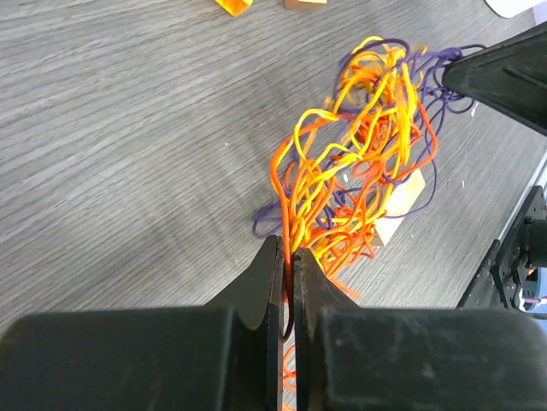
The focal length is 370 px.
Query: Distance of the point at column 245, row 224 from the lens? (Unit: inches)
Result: 8.1
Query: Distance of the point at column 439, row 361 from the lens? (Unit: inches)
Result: 1.2
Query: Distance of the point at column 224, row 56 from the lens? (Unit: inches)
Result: 7.8
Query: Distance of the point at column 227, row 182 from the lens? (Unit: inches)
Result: 7.8
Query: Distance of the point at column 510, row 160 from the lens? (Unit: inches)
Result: 18.1
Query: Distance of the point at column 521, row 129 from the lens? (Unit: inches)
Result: 19.3
